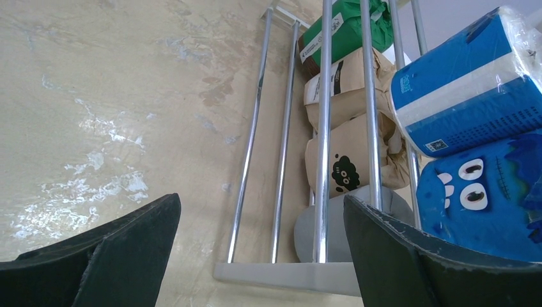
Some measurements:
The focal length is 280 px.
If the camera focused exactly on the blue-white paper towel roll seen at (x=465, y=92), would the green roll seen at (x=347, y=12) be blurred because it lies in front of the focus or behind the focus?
Behind the focus.
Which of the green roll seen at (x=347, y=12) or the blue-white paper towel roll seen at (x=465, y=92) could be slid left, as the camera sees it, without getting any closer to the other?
The green roll.
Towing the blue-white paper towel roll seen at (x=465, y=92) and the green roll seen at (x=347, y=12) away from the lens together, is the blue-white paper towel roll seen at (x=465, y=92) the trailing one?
Yes.
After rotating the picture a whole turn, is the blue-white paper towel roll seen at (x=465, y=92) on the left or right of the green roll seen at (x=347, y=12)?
Right.
